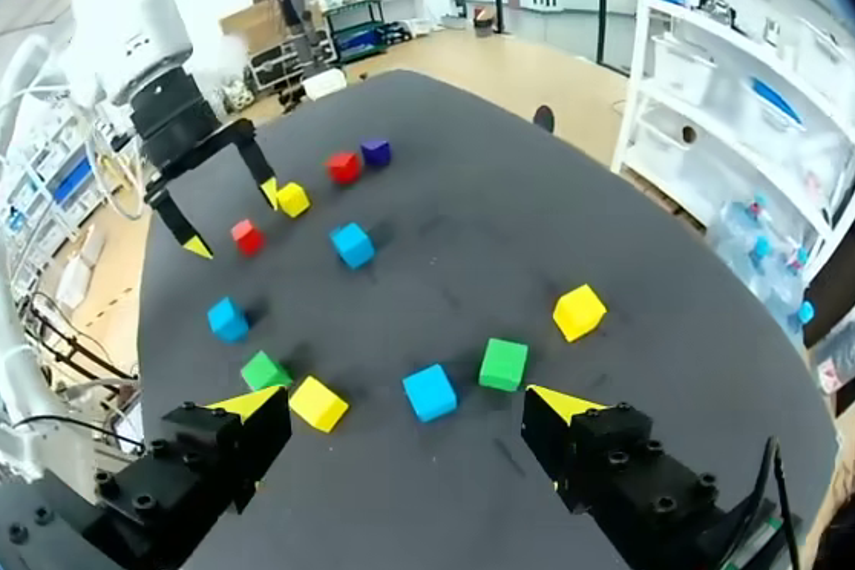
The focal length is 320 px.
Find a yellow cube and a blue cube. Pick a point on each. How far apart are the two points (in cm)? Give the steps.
Yellow cube: pixel (579, 310), depth: about 23.3 cm
Blue cube: pixel (429, 391), depth: about 21.8 cm
Difference across the image: about 13.2 cm
Depth difference = 23.3 - 21.8 = 1.5 cm
Distance = sqrt(difference across the image^2 + depth difference^2) = sqrt(13.2^2 + 1.5^2) = 13.3 cm
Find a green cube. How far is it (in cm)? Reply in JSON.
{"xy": [504, 360], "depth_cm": 22.2}
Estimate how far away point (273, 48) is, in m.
2.70
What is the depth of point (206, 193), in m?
0.50
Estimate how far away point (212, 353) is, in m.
0.30
